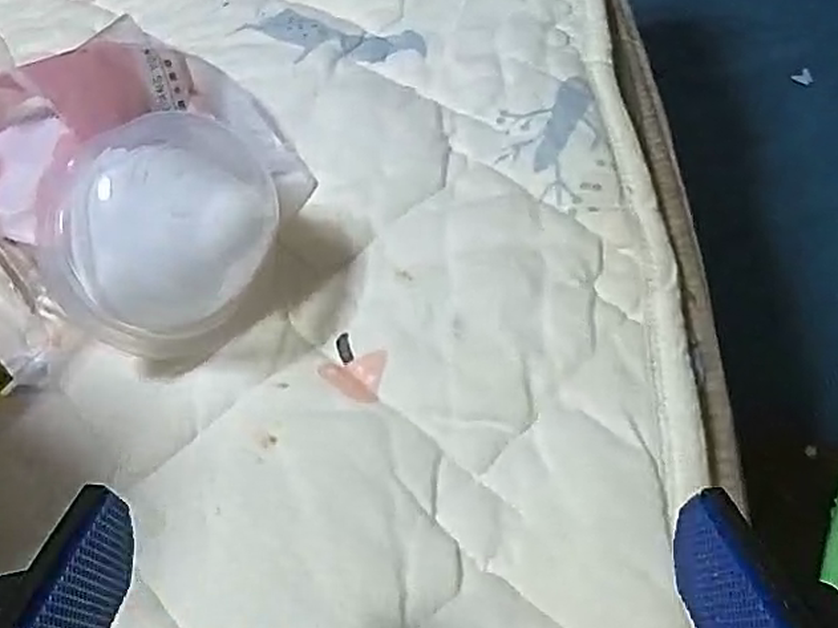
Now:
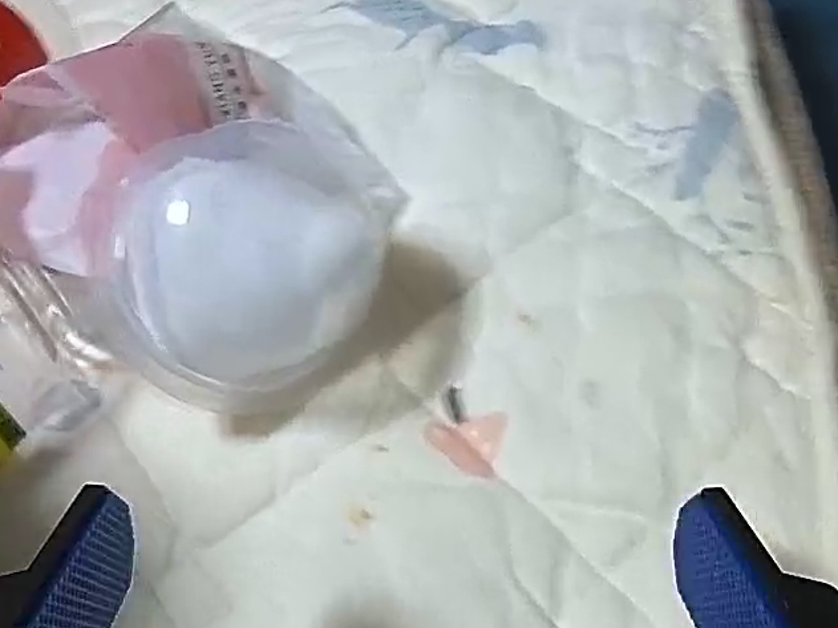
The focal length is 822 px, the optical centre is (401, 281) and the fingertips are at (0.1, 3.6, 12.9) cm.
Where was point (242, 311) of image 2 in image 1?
[158, 272]
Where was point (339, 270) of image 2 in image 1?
[240, 239]
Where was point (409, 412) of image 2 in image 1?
[306, 355]
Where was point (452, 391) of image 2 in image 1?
[342, 336]
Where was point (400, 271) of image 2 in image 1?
[297, 242]
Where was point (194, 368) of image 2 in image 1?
[121, 319]
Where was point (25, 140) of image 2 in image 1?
out of view
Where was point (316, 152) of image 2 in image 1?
[236, 142]
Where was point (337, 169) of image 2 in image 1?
[252, 157]
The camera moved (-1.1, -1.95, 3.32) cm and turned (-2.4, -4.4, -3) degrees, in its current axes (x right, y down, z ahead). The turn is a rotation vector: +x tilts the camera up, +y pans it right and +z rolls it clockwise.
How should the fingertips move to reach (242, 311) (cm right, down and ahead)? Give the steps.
Same point in image 1: (158, 272)
Lens distortion: small
Without the rotation = (158, 272) rotated by (2.4, 4.4, 3) degrees = (227, 227)
Disparity in y = 227 - 311 = -84 px
Pixels from centre = 227 - 281 = -54 px
Depth = (focal length * move down - pixels from centre * move ahead) / disparity = (822 * (-1.95) - (-54) * 3.32) / (-84) = (-1602.9 - (-179.28)) / (-84) = -1423.62 / (-84) = 16.9 cm
Right of the camera = (x - centre x) * depth / focal length = (242 - 401) * 16.9 / 822 = -3.3 cm
Down from the camera = (y - centre y) * depth / focal length = (311 - 281) * 16.9 / 822 = 0.6 cm
From the fingertips = (right, down, depth) - fingertips = (-3.3, 0.6, 16.9) - (0.1, 3.6, 12.9) = (-3.4, -3.0, 4.0) cm
Is that point where the fingertips would close? no
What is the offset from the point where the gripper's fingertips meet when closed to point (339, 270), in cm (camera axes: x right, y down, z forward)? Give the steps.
Same point in image 1: (240, 239)
Lens distortion: small
Without the rotation = (240, 239) rotated by (2.4, 4.4, 3) degrees = (308, 198)
Disparity in y = 198 - 270 = -72 px
Pixels from centre = 198 - 281 = -83 px
Depth = (focal length * move down - pixels from centre * move ahead) / disparity = (822 * (-1.95) - (-83) * 3.32) / (-72) = (-1602.9 - (-275.56)) / (-72) = -1327.34 / (-72) = 18.4 cm
Right of the camera = (x - centre x) * depth / focal length = (339 - 401) * 18.4 / 822 = -1.4 cm
Down from the camera = (y - centre y) * depth / focal length = (270 - 281) * 18.4 / 822 = -0.2 cm
From the fingertips = (right, down, depth) - fingertips = (-1.4, -0.2, 18.4) - (0.1, 3.6, 12.9) = (-1.5, -3.8, 5.5) cm
Is that point where the fingertips would close? no
